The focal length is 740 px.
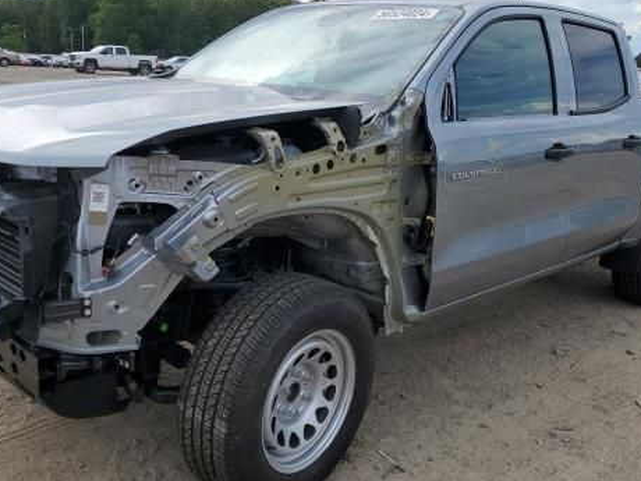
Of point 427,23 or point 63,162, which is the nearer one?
point 63,162

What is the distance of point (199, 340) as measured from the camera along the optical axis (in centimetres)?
279

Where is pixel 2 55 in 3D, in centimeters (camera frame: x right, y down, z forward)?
(-2573, -1498, 6020)

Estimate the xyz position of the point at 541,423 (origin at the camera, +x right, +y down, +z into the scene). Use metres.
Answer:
(1.13, 0.93, 3.80)

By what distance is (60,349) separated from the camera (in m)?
2.49

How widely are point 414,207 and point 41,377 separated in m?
1.72

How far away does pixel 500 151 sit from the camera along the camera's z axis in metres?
3.66

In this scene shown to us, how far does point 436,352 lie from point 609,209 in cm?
145

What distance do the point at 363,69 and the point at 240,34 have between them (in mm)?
1421

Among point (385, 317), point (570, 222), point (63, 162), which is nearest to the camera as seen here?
point (63, 162)

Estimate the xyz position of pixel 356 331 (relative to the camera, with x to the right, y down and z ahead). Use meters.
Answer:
(0.15, 0.37, 3.05)

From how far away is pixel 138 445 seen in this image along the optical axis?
11.1 feet

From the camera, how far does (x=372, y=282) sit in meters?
3.36

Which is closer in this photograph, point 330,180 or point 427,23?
point 330,180

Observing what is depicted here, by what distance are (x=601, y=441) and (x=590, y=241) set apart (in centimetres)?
148

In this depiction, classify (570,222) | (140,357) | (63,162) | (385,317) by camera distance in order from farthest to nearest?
(570,222)
(385,317)
(140,357)
(63,162)

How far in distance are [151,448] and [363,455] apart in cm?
96

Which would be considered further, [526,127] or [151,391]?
[526,127]

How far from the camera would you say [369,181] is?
123 inches

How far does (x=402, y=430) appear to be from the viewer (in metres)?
3.64

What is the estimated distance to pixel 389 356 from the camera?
14.7ft

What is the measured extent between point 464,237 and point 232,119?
1449 millimetres

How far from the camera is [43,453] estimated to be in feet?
10.7
